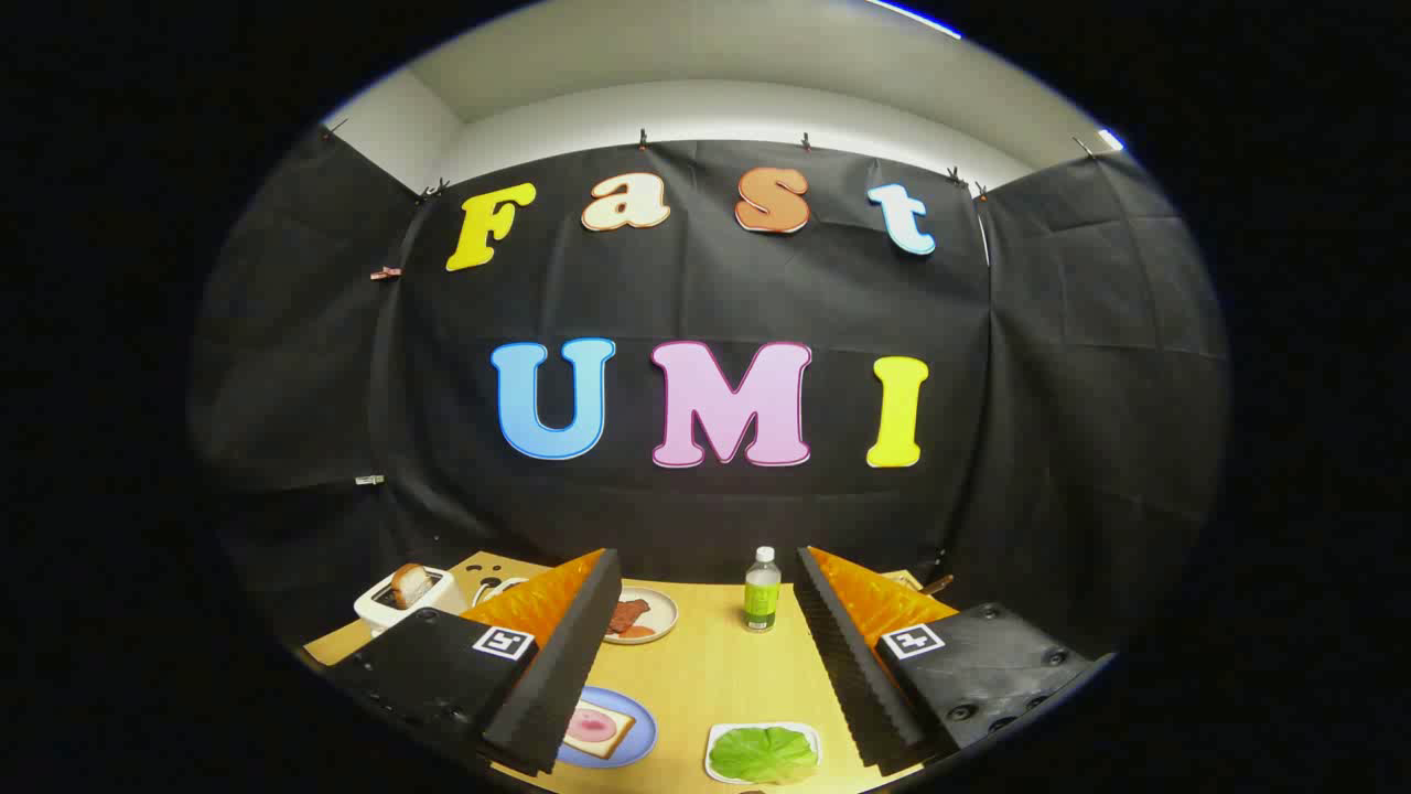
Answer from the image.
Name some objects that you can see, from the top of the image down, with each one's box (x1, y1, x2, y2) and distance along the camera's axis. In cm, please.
1. colorful letter sign: [735, 168, 810, 234]; 76.3 cm
2. colorful letter sign: [582, 173, 670, 232]; 76.6 cm
3. colorful letter sign: [446, 183, 537, 271]; 75.9 cm
4. colorful letter sign: [868, 184, 935, 256]; 76.0 cm
5. colorful letter sign: [492, 337, 615, 460]; 77.4 cm
6. colorful letter sign: [651, 342, 811, 468]; 76.8 cm
7. colorful letter sign: [866, 356, 928, 468]; 77.1 cm
8. green labeled bottle: [744, 546, 782, 632]; 52.7 cm
9. white round plate: [604, 586, 679, 645]; 59.7 cm

